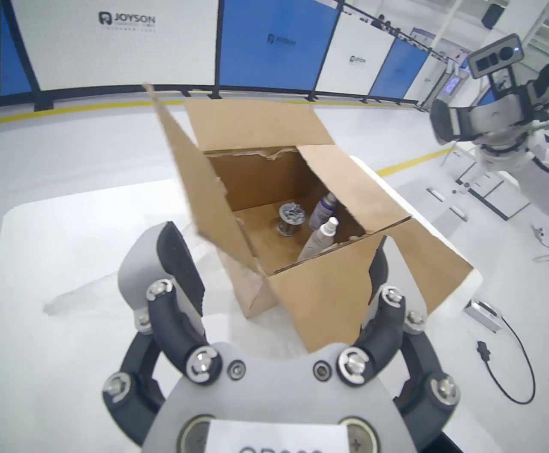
The z-distance from the camera to the point at (x=268, y=148) is 38.9 cm.
Between the spray bottle located at (x=318, y=241) and the spool located at (x=291, y=218), the one lying at greater depth is the spool.
From the camera's viewpoint, the farther of the can located at (x=323, y=209) and the point at (x=423, y=13) is the point at (x=423, y=13).
The distance from the camera to the point at (x=314, y=43) is 229.9 cm.
The camera sees the point at (x=115, y=286) at a depth of 32.1 cm.
The distance between the lens and the point at (x=281, y=24) is 197.9 cm.
